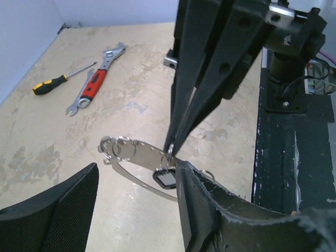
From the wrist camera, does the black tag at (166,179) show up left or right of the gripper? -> right
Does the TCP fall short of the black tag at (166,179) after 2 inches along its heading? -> No.
